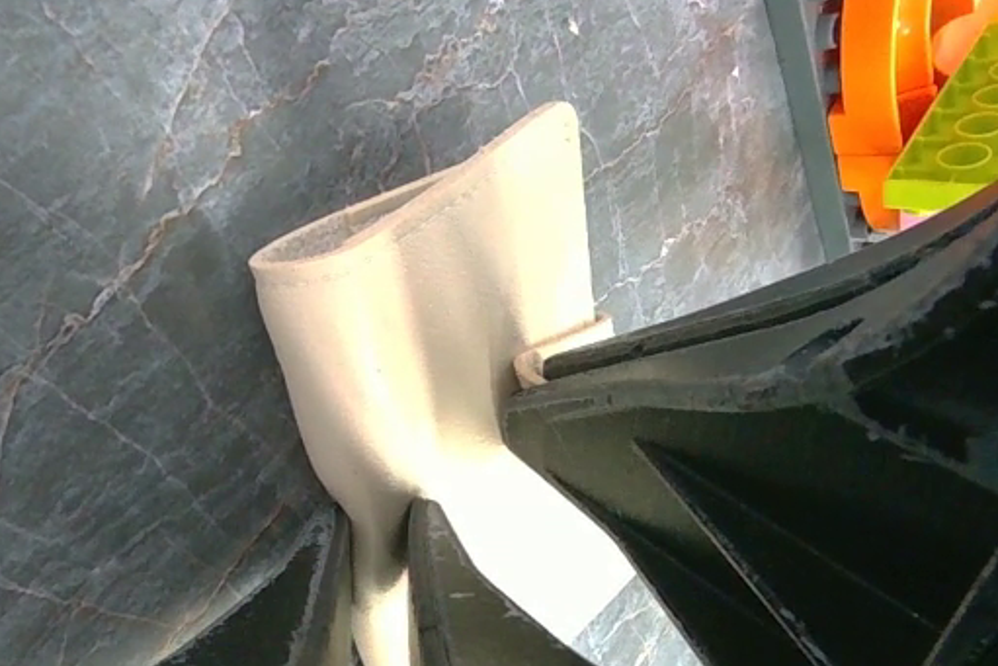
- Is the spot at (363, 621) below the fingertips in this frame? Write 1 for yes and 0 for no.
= 1
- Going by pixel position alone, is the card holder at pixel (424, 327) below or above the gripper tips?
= above
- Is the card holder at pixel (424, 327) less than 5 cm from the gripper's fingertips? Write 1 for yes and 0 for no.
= 1
